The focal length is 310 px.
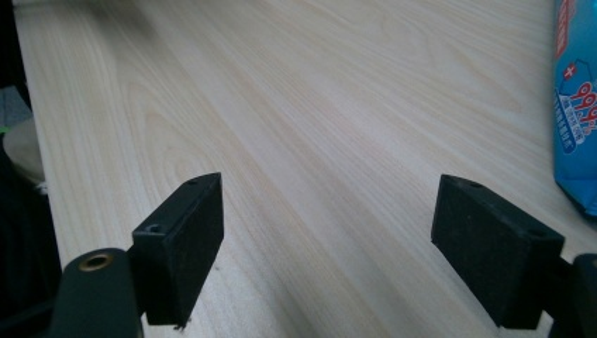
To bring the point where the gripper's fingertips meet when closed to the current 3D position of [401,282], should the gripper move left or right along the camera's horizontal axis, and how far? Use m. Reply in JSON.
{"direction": "right", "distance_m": 0.033}

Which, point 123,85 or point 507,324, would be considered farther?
point 123,85

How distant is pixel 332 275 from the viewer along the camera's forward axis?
12.8 cm

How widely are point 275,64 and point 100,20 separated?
196 mm

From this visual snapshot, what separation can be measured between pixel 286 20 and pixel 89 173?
179mm

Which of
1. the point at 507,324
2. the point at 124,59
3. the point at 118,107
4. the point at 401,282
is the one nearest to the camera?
the point at 507,324

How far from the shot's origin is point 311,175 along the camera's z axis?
157 mm

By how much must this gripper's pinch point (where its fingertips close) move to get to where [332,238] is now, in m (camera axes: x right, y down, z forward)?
(0.007, 0.025, 0.024)

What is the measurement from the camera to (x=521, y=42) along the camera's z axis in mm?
195

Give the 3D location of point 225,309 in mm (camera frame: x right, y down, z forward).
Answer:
(-30, 58, 125)

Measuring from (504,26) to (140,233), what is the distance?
0.823 ft

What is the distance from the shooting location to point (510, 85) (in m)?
0.18

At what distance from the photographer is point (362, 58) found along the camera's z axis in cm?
20.6

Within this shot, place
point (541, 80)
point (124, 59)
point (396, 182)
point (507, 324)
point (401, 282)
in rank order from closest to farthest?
point (507, 324) → point (401, 282) → point (396, 182) → point (541, 80) → point (124, 59)

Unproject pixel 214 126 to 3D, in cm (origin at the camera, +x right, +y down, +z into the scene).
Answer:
(-5.1, -2.6, 18.6)

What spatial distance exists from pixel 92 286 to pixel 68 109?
21.2cm

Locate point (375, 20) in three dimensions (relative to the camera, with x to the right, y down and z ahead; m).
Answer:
(0.058, -0.112, 0.230)

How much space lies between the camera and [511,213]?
7.1 cm

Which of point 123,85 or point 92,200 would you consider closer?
point 92,200

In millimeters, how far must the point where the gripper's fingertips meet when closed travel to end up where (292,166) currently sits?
51

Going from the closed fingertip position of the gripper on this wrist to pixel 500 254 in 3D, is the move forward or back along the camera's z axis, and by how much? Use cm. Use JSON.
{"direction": "back", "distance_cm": 4.3}

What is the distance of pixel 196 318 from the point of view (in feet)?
0.41

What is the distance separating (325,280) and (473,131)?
4.32 inches

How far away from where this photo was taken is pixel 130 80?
225mm

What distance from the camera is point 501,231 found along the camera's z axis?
69mm

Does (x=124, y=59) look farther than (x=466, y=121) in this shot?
Yes

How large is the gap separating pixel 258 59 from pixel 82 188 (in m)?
0.14
